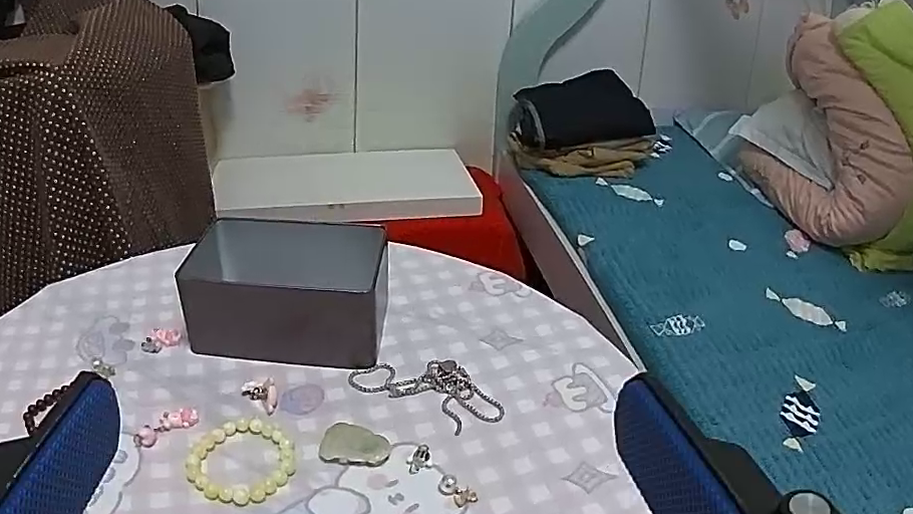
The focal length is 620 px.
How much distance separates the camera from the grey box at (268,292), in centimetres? 41.6 centimetres
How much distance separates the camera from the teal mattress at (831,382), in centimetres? 72.1 centimetres
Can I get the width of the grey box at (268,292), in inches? 5.8 inches
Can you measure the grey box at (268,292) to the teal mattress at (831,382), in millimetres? 861 millimetres
